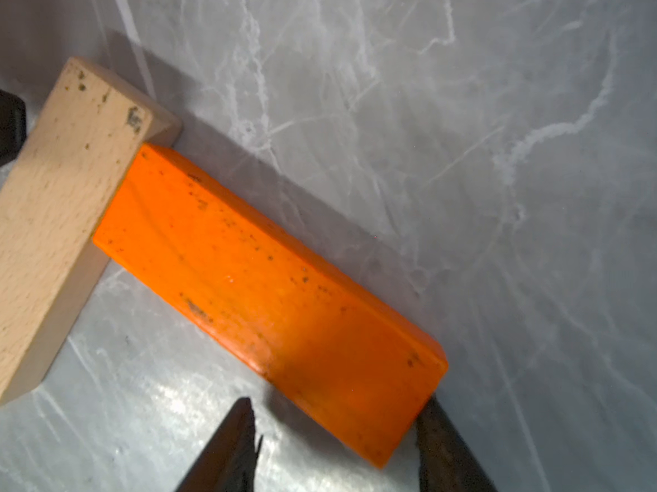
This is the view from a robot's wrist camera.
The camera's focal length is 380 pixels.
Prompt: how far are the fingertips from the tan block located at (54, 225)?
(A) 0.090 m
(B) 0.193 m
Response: A

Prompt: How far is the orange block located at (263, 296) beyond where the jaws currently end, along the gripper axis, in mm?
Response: 11 mm

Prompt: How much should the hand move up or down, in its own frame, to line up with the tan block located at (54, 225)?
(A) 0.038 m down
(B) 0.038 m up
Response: B

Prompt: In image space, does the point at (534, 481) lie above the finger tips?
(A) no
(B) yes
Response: A

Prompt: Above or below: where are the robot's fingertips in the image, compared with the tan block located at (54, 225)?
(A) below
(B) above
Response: A

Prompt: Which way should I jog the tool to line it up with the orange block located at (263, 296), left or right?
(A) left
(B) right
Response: A

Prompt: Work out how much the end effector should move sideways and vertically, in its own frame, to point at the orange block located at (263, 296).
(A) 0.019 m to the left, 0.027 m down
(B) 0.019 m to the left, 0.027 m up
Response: B

